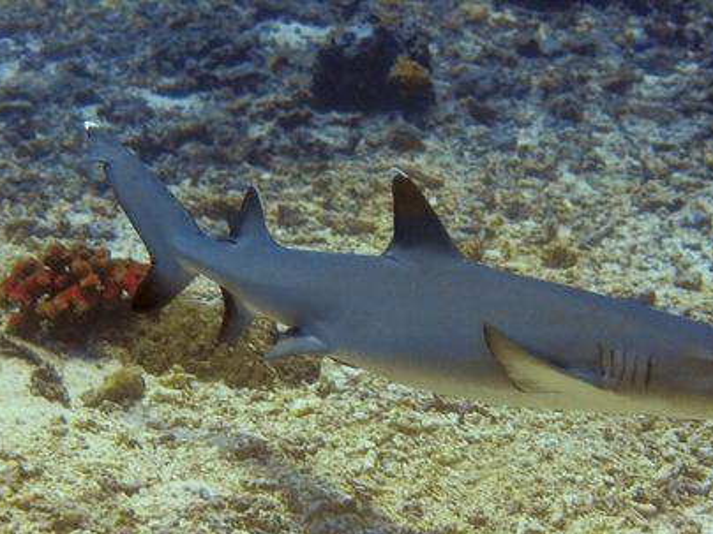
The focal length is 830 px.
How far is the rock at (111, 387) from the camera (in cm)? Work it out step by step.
Edges: (84, 404), (143, 375)
Real size ≈ 36.0 cm
Apparent size = √((143 − 84)² + (404 − 375)²) = 66 px
Distance = focal length × real size ÷ apparent size = 830 × 36.0 ÷ 66 = 452.7 cm
